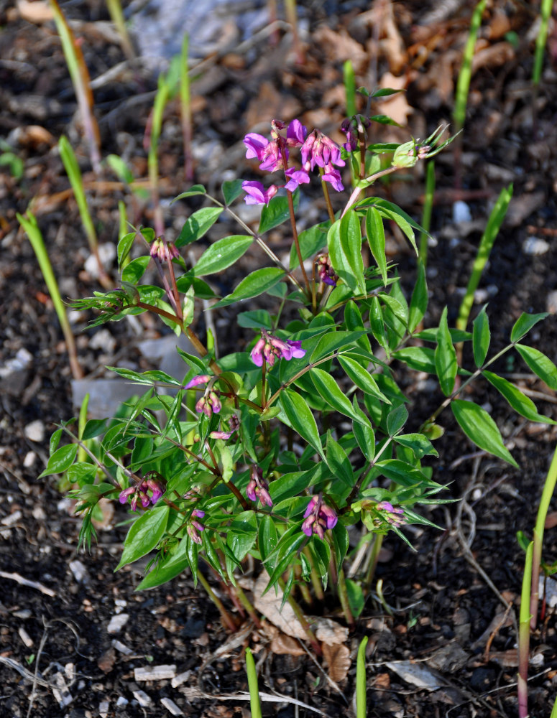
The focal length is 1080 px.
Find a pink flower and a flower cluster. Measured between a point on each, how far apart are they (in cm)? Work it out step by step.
Pink flower: pixel (318, 518), depth ≈ 47.0 cm
Flower cluster: pixel (280, 155), depth ≈ 46.9 cm
Difference in the image plane ≈ 15.9 cm
Depth difference = 47.0 - 46.9 = 0.1 cm
Distance = √(difference in the image plane² + depth difference²) = √(15.9² + 0.1²) = 15.9 cm
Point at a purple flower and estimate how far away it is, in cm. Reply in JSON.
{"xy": [275, 350], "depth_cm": 45.9}
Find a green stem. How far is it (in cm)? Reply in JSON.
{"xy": [218, 604], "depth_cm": 60.0}
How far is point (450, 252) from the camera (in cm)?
85.5
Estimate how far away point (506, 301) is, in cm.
80.9
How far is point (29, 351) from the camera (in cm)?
82.9
